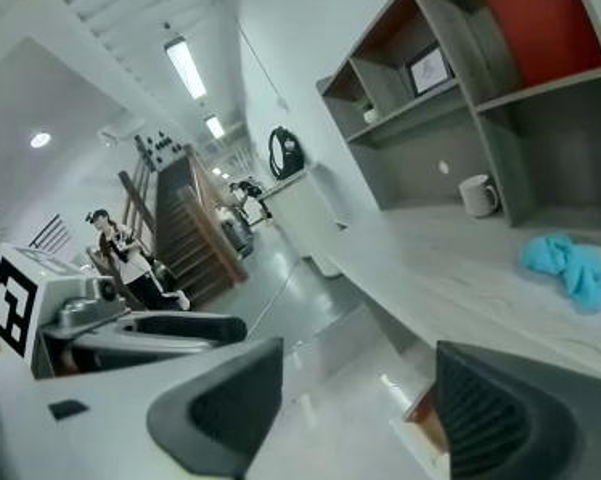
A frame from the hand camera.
### Give me the range from the camera to the spot at pixel (335, 111). I need it in meters.
0.901 m

### What depth does the camera see the spot at pixel (452, 204) at, in meters?
0.673 m

### Based on this photo, what's the distance between the spot at pixel (452, 204) and the spot at pixel (441, 90), in meters?
0.404 m

### At what distance from the camera does the spot at pixel (561, 304) appear, in meters?
0.213 m

### Next, the distance between the spot at pixel (561, 304) and the spot at pixel (163, 162). I need it in meters.
6.877 m

### For this image, determine the depth of the spot at pixel (516, 347). I need it in meters.
0.224 m

### What's the depth to the spot at pixel (441, 90), in meters?
0.388 m

### The spot at pixel (503, 273) or the spot at pixel (163, 162), which one's closer?
the spot at pixel (503, 273)

